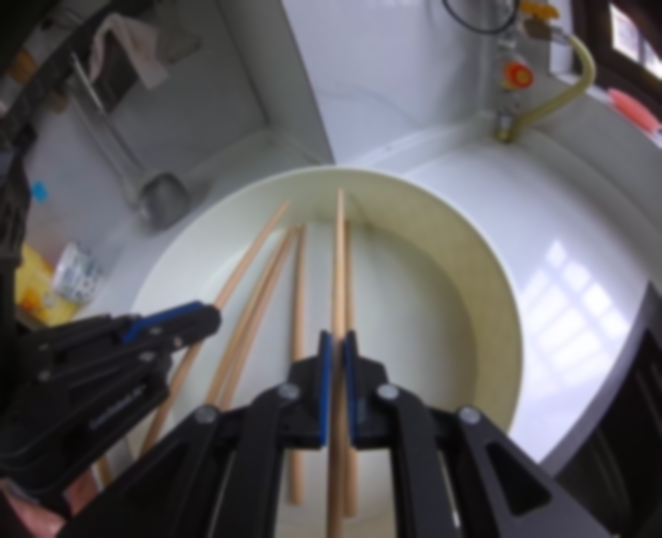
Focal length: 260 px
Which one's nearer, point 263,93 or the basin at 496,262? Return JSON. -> {"estimate": "basin at 496,262"}
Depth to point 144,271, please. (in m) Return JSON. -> {"estimate_m": 0.350}
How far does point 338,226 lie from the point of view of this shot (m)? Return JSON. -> {"estimate_m": 0.182}
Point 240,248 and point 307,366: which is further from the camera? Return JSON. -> {"estimate": "point 240,248"}
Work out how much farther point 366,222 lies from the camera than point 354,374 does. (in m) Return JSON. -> {"estimate_m": 0.152}
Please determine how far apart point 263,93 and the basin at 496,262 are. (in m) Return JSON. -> {"estimate_m": 0.422}
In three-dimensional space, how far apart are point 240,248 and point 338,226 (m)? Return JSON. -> {"estimate_m": 0.129}
